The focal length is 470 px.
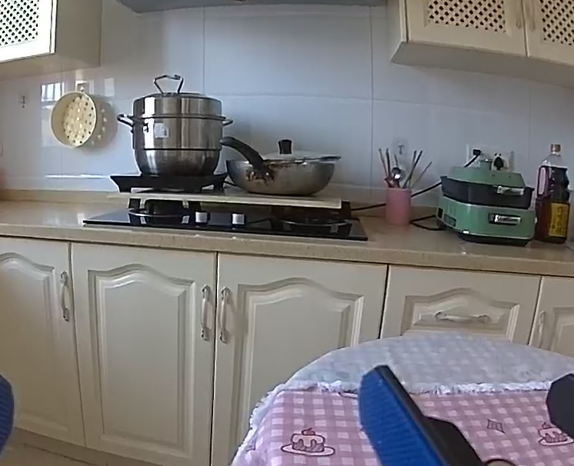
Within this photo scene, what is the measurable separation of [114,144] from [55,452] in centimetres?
116.0

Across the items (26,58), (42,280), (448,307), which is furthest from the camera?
(26,58)

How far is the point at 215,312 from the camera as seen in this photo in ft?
3.791

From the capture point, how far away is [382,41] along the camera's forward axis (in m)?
1.558

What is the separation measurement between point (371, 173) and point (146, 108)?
0.776m

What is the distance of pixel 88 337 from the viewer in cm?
121.3

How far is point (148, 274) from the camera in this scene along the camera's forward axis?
1158mm

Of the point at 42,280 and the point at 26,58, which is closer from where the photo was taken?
the point at 42,280

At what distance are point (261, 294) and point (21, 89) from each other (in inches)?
55.68

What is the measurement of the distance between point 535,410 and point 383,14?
1414 mm

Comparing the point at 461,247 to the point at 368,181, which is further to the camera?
the point at 368,181

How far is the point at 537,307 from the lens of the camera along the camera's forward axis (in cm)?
106.8

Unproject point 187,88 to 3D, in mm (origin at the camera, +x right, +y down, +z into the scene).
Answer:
(-348, -528, 1644)

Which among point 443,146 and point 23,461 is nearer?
point 23,461

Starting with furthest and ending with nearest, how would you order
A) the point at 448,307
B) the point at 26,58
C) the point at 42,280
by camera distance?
the point at 26,58 > the point at 42,280 > the point at 448,307

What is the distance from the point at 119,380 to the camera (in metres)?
1.226

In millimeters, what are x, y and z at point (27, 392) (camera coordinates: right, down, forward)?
(-804, 513, 1276)

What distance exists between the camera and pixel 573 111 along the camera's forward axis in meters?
1.515

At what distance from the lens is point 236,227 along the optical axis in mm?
1219

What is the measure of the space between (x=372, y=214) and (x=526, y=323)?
0.674 meters

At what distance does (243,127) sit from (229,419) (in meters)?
0.980

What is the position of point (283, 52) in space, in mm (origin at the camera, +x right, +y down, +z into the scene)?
(7, -634, 1596)

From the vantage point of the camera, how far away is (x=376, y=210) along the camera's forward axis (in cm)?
161.0
